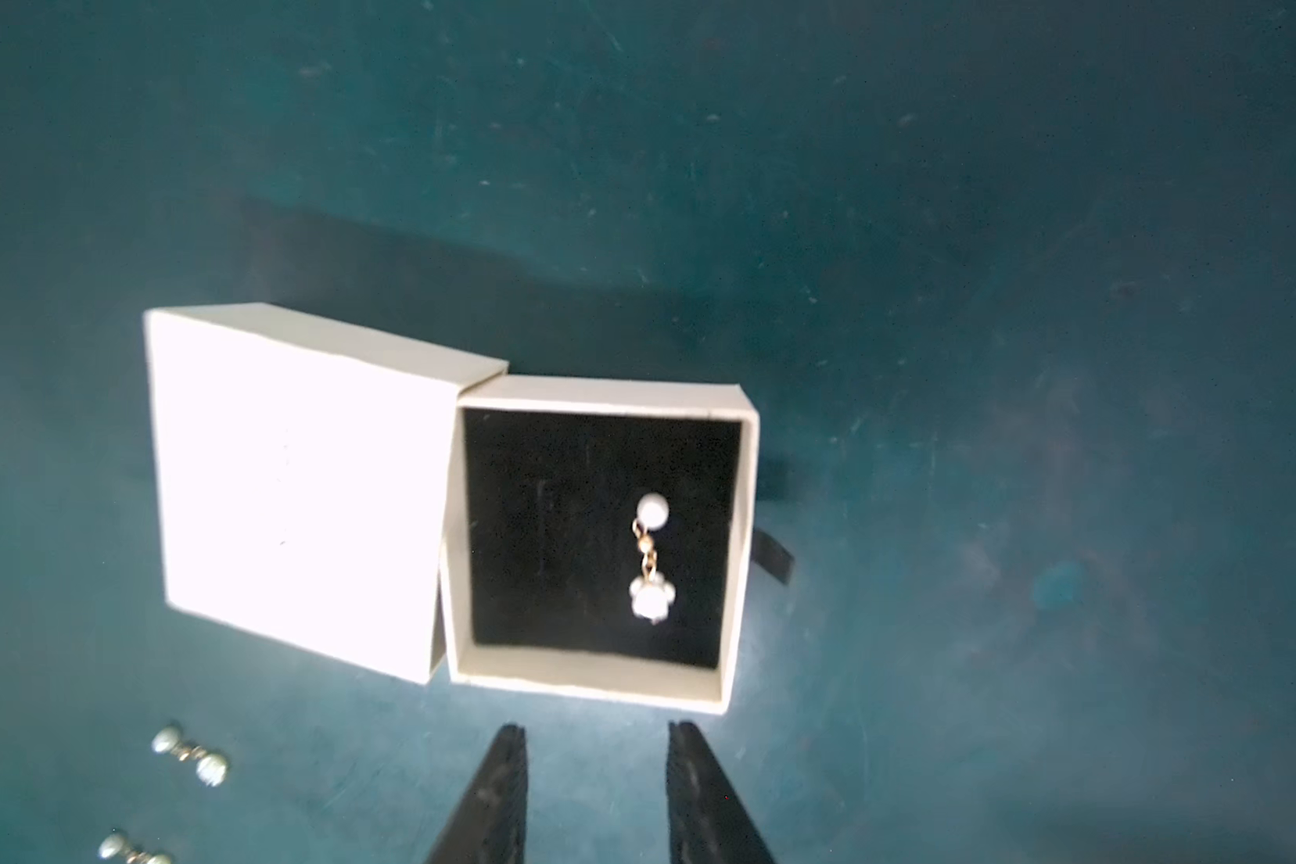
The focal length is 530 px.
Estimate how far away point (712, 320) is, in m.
0.143
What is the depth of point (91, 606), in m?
0.214
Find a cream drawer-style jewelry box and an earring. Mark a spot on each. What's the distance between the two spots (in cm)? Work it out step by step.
Cream drawer-style jewelry box: pixel (401, 496), depth ≈ 13.3 cm
Earring: pixel (651, 591), depth ≈ 14.1 cm
Gap across the image ≈ 6.9 cm
Depth gap = 14.1 − 13.3 = 0.8 cm
Distance = √(gap across the image² + depth gap²) = √(6.9² + 0.8²) = 6.9 cm
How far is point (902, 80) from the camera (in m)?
0.122
